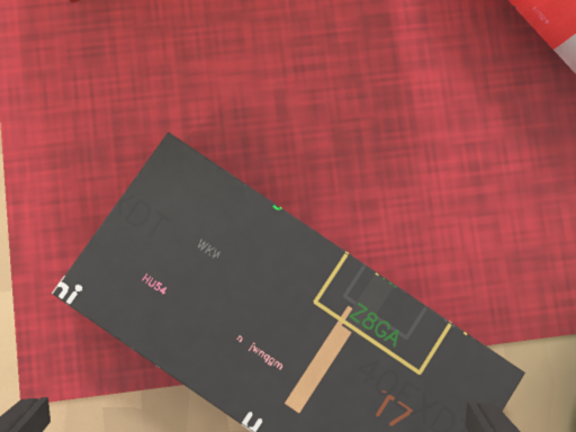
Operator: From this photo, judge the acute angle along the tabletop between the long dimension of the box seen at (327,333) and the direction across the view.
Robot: 34 deg
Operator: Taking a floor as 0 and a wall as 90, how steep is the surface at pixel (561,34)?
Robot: 90 deg
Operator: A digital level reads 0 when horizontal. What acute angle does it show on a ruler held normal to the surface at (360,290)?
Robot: 90 deg
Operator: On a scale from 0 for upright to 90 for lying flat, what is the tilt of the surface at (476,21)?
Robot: 90 deg
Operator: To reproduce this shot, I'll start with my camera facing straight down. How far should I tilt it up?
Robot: 5 deg
